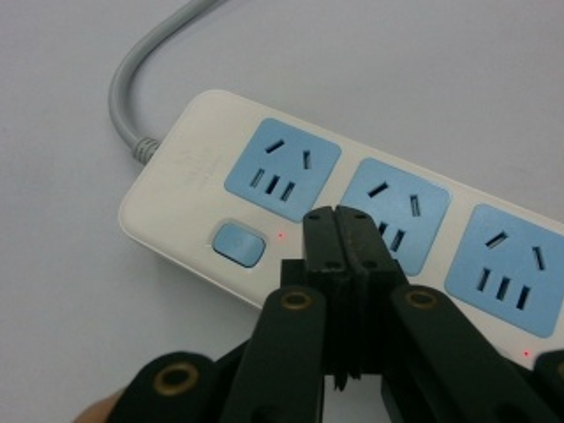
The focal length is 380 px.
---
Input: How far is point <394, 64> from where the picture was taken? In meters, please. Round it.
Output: 0.19
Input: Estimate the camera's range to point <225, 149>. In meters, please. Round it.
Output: 0.15
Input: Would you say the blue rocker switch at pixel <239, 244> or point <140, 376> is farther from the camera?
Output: blue rocker switch at pixel <239, 244>
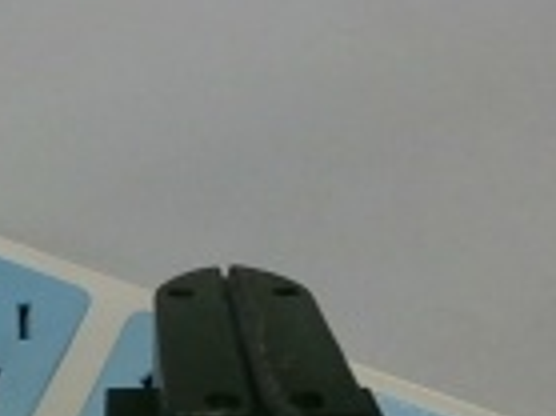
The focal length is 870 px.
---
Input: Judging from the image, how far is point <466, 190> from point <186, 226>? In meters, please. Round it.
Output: 0.07
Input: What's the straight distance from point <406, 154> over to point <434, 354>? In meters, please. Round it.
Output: 0.05
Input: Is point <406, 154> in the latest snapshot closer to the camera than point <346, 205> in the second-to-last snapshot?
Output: no
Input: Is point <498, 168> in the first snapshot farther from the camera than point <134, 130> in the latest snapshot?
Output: no
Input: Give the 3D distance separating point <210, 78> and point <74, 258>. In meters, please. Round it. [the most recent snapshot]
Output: 0.06
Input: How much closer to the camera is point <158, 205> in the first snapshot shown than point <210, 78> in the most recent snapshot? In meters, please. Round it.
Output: 0.09
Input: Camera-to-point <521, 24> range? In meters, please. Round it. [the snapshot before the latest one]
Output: 0.19
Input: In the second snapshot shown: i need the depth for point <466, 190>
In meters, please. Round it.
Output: 0.22
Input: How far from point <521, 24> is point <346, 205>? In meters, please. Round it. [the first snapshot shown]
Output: 0.14
